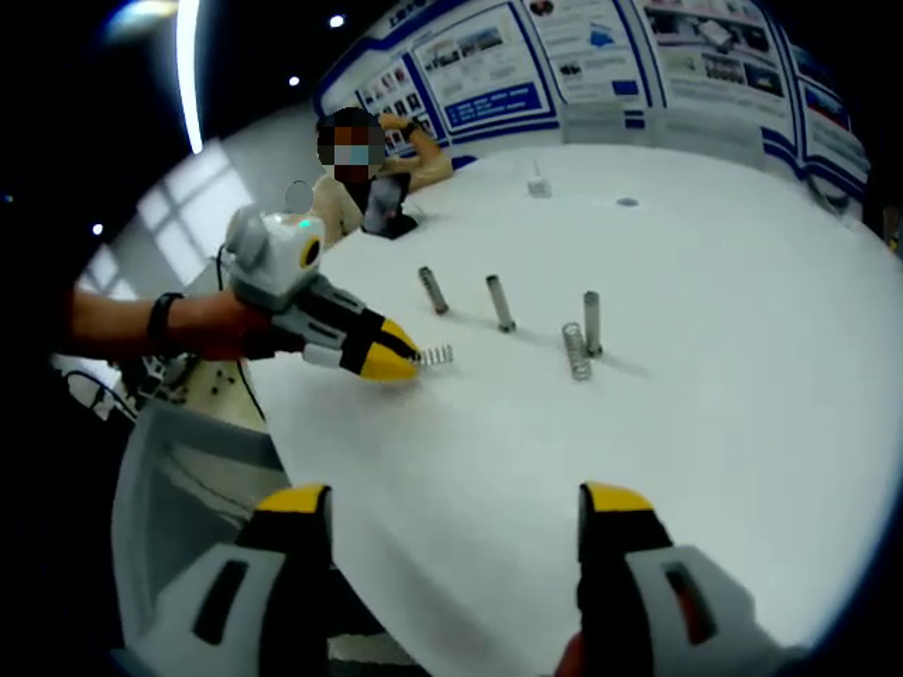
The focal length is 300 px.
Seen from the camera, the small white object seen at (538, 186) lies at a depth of 470 millimeters.
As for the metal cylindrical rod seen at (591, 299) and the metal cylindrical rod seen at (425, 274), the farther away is the metal cylindrical rod seen at (425, 274).
